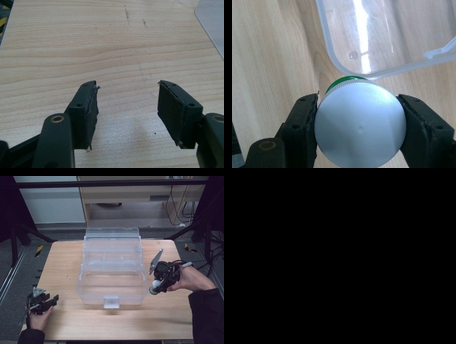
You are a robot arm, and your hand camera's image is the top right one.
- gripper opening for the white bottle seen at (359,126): 1.5 inches
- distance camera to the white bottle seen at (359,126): 3.4 inches
